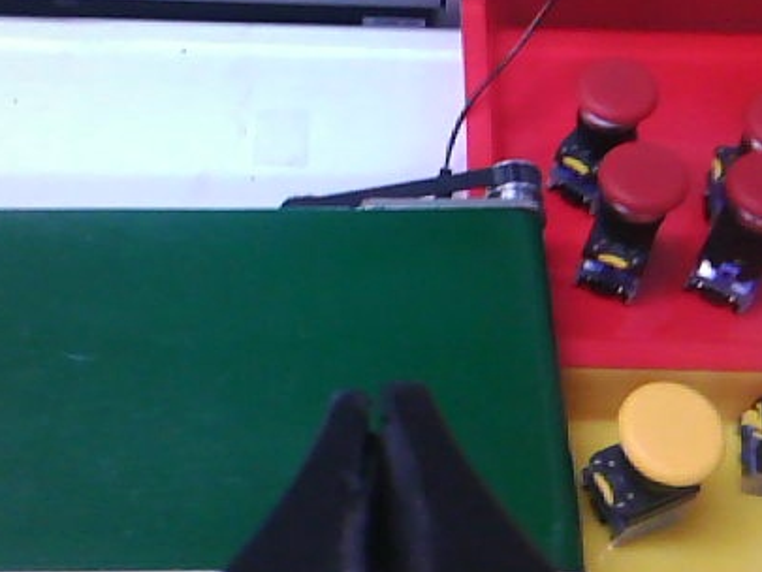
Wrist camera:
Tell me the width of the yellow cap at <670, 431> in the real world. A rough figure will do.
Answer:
35 millimeters
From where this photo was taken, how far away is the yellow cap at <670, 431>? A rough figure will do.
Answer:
328 millimeters
